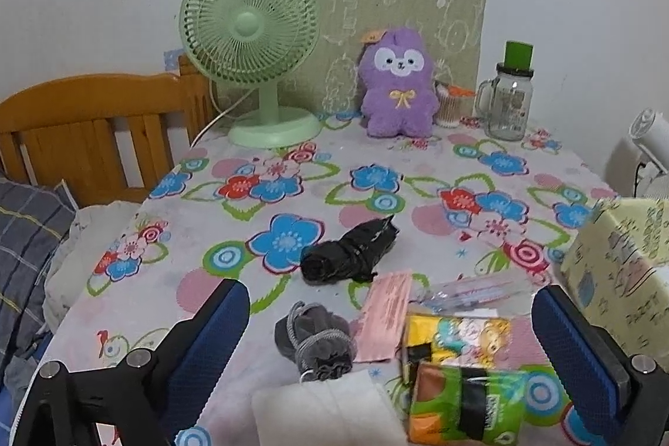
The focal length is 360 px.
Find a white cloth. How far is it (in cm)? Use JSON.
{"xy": [341, 427], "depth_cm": 18.0}
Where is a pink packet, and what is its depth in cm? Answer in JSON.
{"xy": [379, 324], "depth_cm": 26.4}
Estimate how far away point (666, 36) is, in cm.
71.5
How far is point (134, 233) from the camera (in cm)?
34.8
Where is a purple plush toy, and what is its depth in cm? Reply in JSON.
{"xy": [396, 69], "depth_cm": 62.8}
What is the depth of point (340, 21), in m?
0.67
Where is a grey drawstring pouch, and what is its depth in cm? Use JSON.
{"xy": [311, 337], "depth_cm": 22.6}
